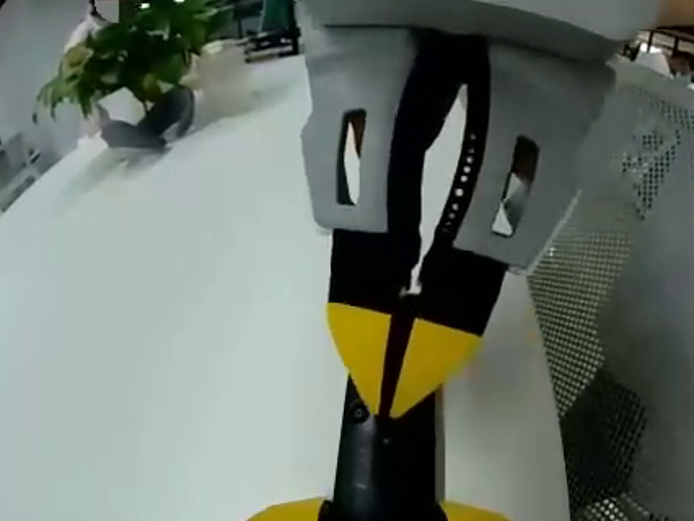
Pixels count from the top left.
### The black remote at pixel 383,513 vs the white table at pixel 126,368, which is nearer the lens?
black remote

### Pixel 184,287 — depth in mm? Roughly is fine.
220

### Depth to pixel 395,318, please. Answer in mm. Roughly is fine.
107

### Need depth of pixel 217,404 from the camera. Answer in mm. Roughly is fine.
152

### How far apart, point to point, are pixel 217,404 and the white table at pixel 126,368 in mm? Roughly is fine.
76

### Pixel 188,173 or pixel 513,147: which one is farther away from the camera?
pixel 188,173

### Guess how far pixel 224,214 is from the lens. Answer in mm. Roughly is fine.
287

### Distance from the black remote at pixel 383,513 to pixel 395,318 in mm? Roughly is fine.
71

